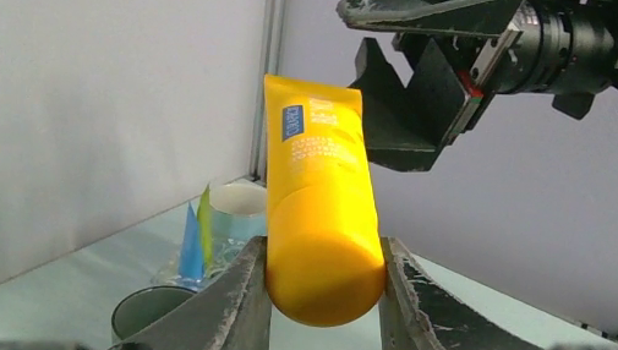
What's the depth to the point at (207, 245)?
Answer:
Around 58.2 centimeters.
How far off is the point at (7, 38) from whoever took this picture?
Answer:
Roughly 59.5 centimeters.
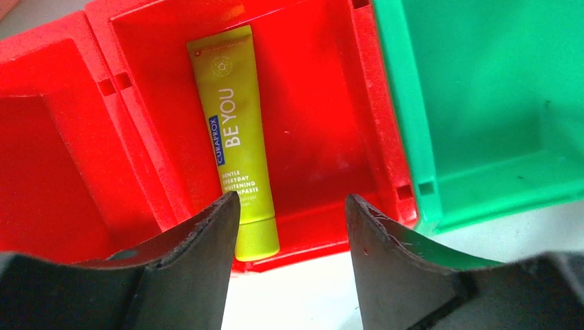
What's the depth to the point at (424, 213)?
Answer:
Around 14.3 centimeters.
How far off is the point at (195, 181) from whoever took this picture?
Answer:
Roughly 16.5 centimeters.
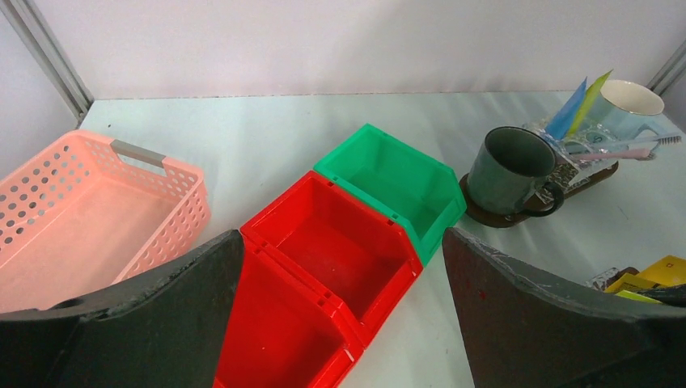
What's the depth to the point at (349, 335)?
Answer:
Around 34.3 centimeters.
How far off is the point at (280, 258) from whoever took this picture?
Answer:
Roughly 36.2 centimeters.
